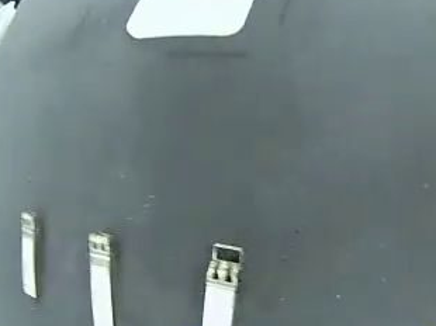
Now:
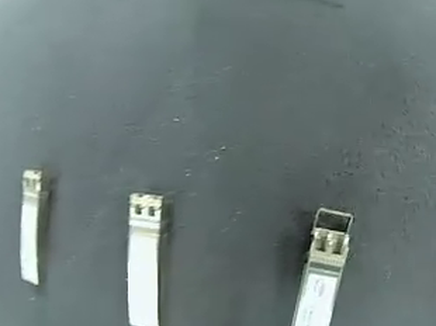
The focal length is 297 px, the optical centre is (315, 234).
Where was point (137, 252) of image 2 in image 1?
[95, 278]
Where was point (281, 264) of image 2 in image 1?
[199, 289]
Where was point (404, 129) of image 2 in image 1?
[302, 166]
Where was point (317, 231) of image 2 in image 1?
[218, 263]
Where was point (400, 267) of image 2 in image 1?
[300, 293]
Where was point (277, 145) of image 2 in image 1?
[191, 191]
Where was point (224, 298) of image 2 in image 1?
[160, 314]
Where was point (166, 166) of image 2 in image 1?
[116, 211]
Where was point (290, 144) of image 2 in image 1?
[201, 189]
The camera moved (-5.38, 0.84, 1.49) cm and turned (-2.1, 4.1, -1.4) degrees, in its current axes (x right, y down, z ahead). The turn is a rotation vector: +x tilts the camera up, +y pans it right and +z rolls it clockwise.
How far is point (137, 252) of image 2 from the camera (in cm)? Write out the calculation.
Match in image 1: (95, 278)
Lens distortion: too large to triangulate
Depth ≈ 10.3 cm
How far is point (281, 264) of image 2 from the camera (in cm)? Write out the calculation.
Match in image 1: (199, 289)
Lens distortion: too large to triangulate
Depth ≈ 11.8 cm
